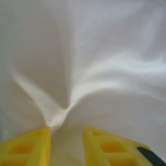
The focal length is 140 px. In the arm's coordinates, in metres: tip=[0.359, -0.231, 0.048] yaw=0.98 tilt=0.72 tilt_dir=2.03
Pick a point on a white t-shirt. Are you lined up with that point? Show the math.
White t-shirt: at (103, 67)
Where the gripper would land if lowered straight down: (54, 128)
Offset right in the image ≈ 0.048 m
Offset up in the image ≈ 0.055 m
Image right, in the arm's axes = (cos(yaw), sin(yaw)) = (cos(0.98), sin(0.98)) = (0.557, 0.830)
Image up, in the arm's axes = (-sin(yaw), cos(yaw)) = (-0.830, 0.557)
Move = offset right * image right + offset up * image up = 0.048 * (0.557, 0.830) + 0.055 * (-0.830, 0.557) = (-0.019, 0.070) m
Target = tip + move = (0.359, -0.231) + (-0.019, 0.070) = (0.340, -0.161) m
Distance to move = sqrt((-0.019)^2 + 0.070^2) = 0.073 m
Lined up (within 0.02 m)? 0.073 >= 0.02, so no
